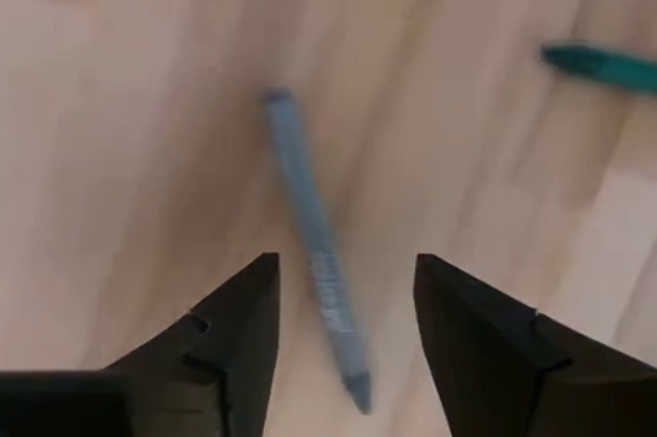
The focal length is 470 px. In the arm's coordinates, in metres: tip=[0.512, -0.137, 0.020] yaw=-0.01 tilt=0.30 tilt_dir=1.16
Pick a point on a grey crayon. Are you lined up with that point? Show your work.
Grey crayon: pixel (315, 264)
Where the gripper would land: (343, 260)
Offset right in the picture ≈ -0.007 m
Offset up in the picture ≈ -0.001 m
Picture right, in the arm's axes = (cos(yaw), sin(yaw)) = (cos(-0.01), sin(-0.01)) = (1.000, -0.010)
Picture up, in the arm's axes = (-sin(yaw), cos(yaw)) = (0.010, 1.000)
Move = offset right × picture right + offset up × picture up = -0.007 × (1.000, -0.010) + (-0.001) × (0.010, 1.000) = (-0.007, -0.001) m
Target = tip + move = (0.512, -0.137) + (-0.007, -0.001) = (0.505, -0.138) m
Distance to move = √((-0.007)² + (-0.001)²) = 0.007 m
Lined up (within 0.02 m)? 0.007 < 0.02, so yes
